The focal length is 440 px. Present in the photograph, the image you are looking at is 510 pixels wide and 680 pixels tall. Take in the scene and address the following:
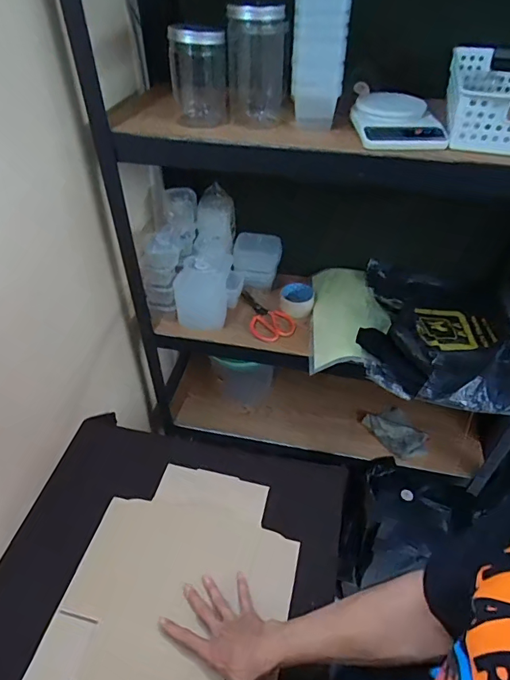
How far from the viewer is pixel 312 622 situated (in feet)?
1.70

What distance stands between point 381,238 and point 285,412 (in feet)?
1.91

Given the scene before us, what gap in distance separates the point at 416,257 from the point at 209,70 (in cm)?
60.2

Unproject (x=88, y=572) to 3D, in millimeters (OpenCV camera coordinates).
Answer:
(-271, 378, 723)

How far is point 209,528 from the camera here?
2.553ft

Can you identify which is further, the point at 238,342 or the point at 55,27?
the point at 238,342

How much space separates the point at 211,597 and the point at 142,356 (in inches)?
23.98

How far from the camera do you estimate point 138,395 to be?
1125mm

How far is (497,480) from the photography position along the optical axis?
1128mm

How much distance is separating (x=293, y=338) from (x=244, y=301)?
17.6cm

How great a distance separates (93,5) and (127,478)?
90.7 cm

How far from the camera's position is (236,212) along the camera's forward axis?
3.682ft

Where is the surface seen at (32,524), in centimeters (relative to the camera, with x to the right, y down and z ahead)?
(-37.8, 31.3, 75.6)

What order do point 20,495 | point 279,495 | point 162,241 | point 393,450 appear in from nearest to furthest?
point 20,495
point 279,495
point 162,241
point 393,450

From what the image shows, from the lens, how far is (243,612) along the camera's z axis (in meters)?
0.66

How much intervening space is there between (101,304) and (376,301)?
0.63 metres

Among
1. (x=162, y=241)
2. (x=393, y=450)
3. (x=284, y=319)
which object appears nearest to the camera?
(x=162, y=241)

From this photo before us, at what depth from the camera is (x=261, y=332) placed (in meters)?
1.05

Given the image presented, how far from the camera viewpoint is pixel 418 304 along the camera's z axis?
1.15 m

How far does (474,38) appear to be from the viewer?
76.0cm

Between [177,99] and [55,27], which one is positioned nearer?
[55,27]

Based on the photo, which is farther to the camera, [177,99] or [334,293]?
[334,293]

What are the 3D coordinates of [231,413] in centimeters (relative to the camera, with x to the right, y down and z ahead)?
(-6.9, 21.8, 132.2)
